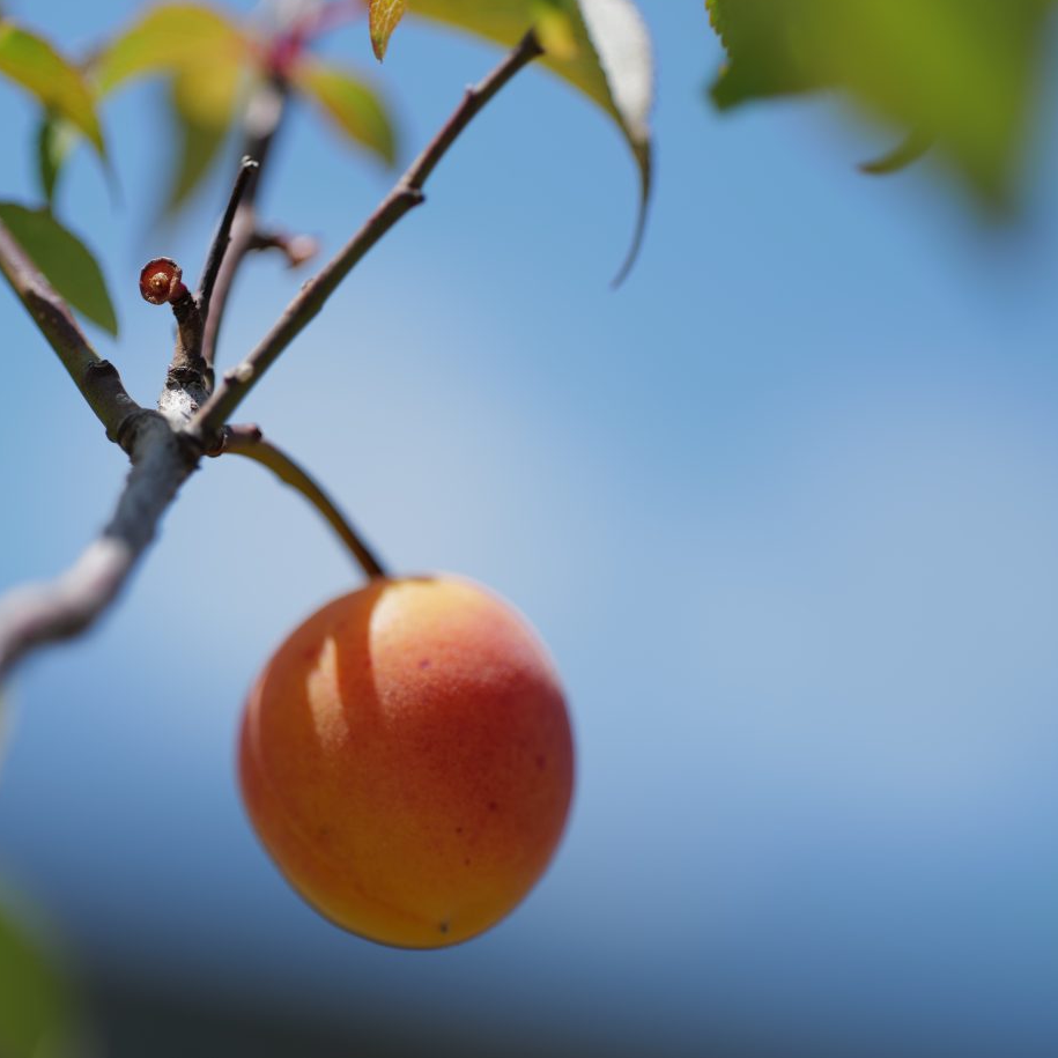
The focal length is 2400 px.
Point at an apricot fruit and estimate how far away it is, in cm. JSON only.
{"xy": [408, 762], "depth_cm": 20.8}
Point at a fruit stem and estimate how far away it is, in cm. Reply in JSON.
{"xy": [305, 486], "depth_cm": 22.2}
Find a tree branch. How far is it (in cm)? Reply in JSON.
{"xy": [356, 244], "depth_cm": 18.7}
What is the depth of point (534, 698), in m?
0.218
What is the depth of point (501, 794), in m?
0.212
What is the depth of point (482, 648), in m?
0.214
